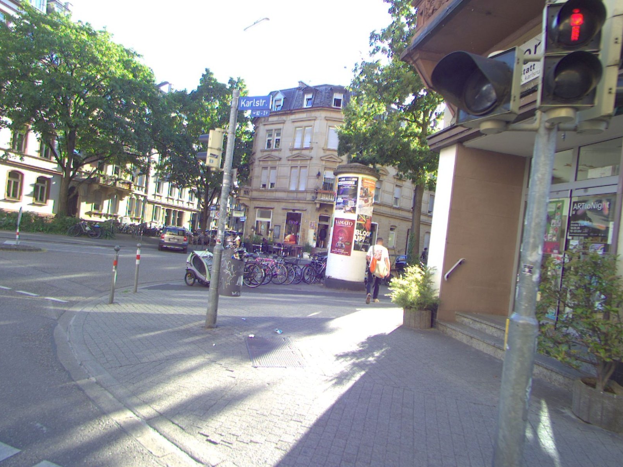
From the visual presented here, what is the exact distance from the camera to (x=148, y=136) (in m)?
23.9

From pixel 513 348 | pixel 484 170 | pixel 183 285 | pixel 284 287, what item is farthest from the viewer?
pixel 284 287

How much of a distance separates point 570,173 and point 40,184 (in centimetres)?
3860

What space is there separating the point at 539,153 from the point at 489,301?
517 cm

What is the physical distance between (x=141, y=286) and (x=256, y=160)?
28303mm

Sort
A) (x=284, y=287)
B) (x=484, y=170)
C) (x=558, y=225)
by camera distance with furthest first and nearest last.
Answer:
(x=284, y=287)
(x=484, y=170)
(x=558, y=225)

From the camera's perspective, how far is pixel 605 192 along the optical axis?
5.63m

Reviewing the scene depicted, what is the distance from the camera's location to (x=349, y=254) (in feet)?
43.5

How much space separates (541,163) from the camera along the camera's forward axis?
7.80 ft

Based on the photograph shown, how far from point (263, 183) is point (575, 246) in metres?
33.6

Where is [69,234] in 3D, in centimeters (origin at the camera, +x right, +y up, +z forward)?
(-1517, -6, 2330)

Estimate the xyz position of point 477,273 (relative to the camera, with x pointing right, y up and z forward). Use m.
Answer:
(2.91, -0.68, 6.90)

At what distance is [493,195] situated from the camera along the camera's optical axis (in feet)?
22.8

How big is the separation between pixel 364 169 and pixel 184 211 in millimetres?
45425

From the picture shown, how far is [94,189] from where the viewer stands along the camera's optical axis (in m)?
37.9

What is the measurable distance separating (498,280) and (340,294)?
17.8 ft

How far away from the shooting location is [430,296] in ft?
22.2

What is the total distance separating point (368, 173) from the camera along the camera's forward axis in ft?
43.3

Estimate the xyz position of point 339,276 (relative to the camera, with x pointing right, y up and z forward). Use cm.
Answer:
(95, -142, 1328)

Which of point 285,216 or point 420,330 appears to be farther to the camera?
point 285,216

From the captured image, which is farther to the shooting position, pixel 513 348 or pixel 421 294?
pixel 421 294

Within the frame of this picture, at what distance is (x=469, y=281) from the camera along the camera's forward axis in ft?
22.5

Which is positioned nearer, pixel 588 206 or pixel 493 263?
pixel 588 206
